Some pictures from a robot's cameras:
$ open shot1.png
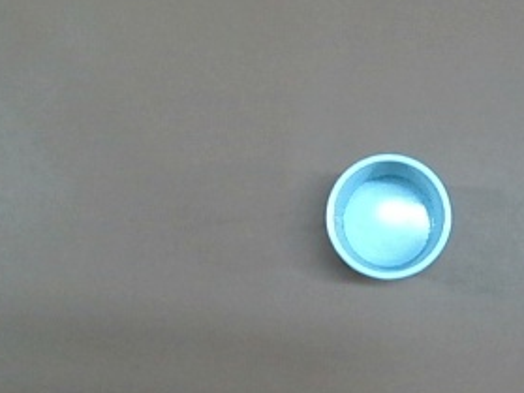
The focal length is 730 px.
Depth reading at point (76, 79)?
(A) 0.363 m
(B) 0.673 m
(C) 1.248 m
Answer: (B)
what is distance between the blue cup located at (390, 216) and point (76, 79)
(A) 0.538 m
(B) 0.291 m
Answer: (B)
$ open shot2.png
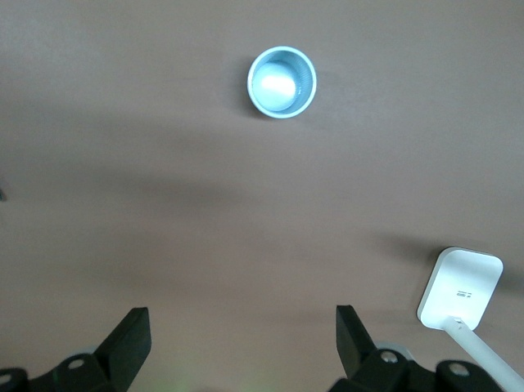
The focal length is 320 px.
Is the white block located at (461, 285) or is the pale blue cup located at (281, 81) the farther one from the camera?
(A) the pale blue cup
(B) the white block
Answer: (B)
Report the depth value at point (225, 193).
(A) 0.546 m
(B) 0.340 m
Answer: (A)
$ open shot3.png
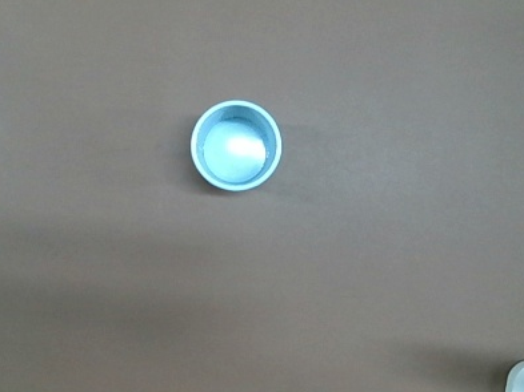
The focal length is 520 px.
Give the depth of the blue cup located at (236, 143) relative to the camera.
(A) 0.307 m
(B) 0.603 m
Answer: (B)
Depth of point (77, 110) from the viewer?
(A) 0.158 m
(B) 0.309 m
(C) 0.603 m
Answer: (C)
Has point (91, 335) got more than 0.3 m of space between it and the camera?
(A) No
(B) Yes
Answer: (B)
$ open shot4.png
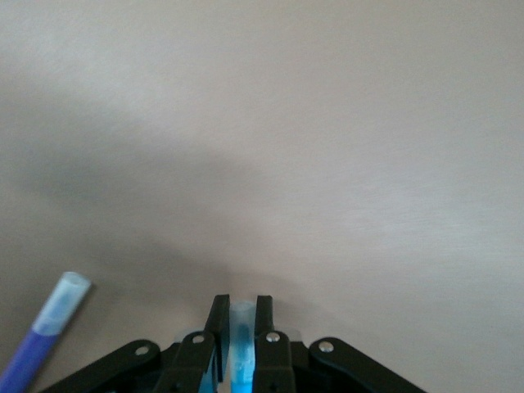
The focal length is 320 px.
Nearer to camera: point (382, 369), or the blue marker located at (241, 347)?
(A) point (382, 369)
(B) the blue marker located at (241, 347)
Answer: (A)
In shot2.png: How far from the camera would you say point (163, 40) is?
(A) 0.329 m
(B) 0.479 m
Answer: (B)
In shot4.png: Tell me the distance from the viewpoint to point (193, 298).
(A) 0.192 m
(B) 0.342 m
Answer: (A)
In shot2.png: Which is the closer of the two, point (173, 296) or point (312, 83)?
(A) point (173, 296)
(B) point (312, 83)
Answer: (B)
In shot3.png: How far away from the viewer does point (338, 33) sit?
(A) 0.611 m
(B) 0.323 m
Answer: (A)
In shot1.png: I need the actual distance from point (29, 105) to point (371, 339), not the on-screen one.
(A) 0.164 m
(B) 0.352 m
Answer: (B)
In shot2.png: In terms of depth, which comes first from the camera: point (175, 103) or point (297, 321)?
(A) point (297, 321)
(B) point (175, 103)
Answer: (B)
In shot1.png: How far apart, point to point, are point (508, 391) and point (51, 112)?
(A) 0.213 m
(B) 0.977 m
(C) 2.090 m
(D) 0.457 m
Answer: (D)
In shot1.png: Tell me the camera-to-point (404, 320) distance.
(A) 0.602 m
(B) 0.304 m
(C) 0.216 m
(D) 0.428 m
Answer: (A)
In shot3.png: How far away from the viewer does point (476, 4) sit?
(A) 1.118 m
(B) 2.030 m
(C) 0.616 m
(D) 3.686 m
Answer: (C)
